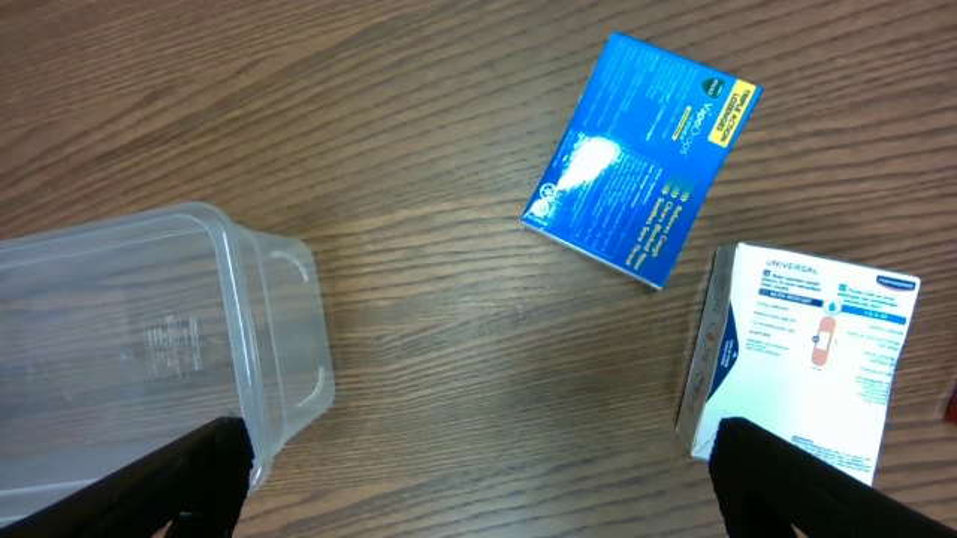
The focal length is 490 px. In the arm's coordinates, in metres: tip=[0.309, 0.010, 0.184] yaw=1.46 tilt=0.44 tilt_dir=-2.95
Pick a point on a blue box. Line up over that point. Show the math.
Blue box: at (663, 111)
Going straight down, the gripper lands at: (521, 324)
Error right in the image ≈ 0.072 m
Error up in the image ≈ 0.115 m
Image right, in the arm's axes = (cos(yaw), sin(yaw)) = (cos(1.46), sin(1.46)) = (0.111, 0.994)
Image up, in the arm's axes = (-sin(yaw), cos(yaw)) = (-0.994, 0.111)
Move = error right × image right + error up × image up = 0.072 × (0.111, 0.994) + 0.115 × (-0.994, 0.111) = (-0.106, 0.084) m
Goal = tip + move = (0.309, 0.010) + (-0.106, 0.084) = (0.203, 0.094) m
Length of the move = √((-0.106)² + 0.084²) = 0.135 m
Already lined up (within 0.02 m)? 0.135 ≥ 0.02, so no
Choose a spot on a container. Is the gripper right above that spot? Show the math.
Container: at (165, 336)
Going straight down, the gripper lands at: (521, 324)
Error right in the image ≈ -0.241 m
Error up in the image ≈ -0.016 m
Image right, in the arm's axes = (cos(yaw), sin(yaw)) = (cos(1.46), sin(1.46)) = (0.111, 0.994)
Image up, in the arm's axes = (-sin(yaw), cos(yaw)) = (-0.994, 0.111)
Move = error right × image right + error up × image up = -0.241 × (0.111, 0.994) + (-0.016) × (-0.994, 0.111) = (-0.011, -0.241) m
Goal = tip + move = (0.309, 0.010) + (-0.011, -0.241) = (0.298, -0.231) m
Length of the move = √((-0.011)² + (-0.241)²) = 0.241 m
Lined up (within 0.02 m)? 0.241 ≥ 0.02, so no
